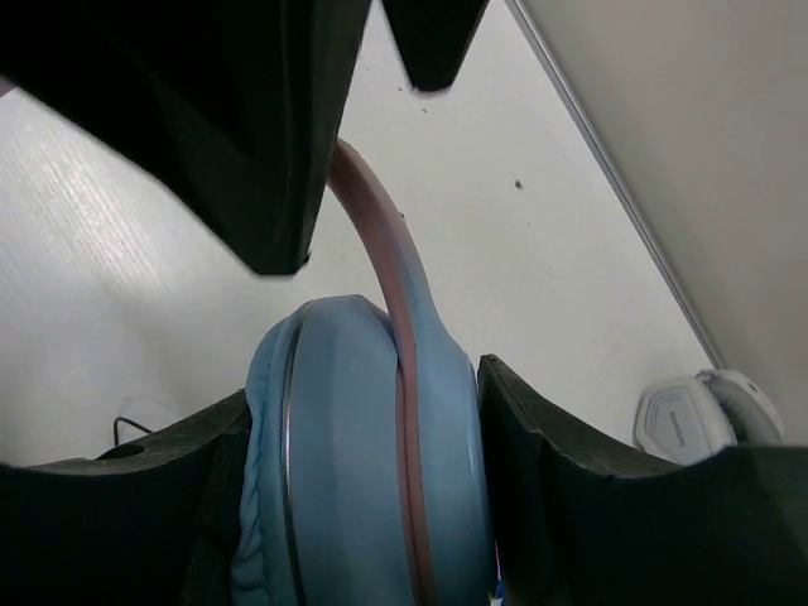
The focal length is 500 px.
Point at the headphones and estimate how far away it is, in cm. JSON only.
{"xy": [362, 510], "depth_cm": 8.5}
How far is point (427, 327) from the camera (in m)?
0.101
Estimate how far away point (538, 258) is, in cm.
56.1
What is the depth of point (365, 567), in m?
0.083
